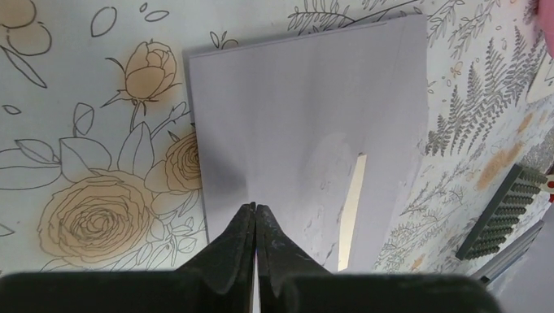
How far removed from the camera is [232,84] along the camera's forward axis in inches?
4.99

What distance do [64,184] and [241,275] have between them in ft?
0.234

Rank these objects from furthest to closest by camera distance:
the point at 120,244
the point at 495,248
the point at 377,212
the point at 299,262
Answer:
the point at 495,248 → the point at 377,212 → the point at 120,244 → the point at 299,262

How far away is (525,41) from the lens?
26.6cm

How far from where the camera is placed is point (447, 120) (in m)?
0.250

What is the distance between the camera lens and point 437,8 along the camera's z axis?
0.184 metres

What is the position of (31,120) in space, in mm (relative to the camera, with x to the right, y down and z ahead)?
(-69, -10, 95)

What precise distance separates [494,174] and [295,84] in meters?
0.318

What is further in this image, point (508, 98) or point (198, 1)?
point (508, 98)

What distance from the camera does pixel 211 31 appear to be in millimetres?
115

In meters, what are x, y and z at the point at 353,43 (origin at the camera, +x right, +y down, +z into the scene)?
(0.033, -0.050, 0.157)

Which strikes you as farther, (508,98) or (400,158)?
(508,98)

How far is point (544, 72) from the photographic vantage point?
1.042 ft

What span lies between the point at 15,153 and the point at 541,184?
617 millimetres

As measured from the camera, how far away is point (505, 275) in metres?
0.727

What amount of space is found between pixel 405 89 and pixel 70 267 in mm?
182

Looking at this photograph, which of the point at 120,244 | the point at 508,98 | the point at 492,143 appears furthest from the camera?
the point at 492,143

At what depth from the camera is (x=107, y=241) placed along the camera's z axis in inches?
5.01

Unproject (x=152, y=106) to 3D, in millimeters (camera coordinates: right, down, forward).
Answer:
(-42, -17, 115)

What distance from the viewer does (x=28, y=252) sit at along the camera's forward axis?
0.362ft

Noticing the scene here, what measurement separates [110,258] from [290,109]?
9.4cm

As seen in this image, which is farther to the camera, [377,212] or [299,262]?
[377,212]

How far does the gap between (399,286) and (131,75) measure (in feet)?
0.327
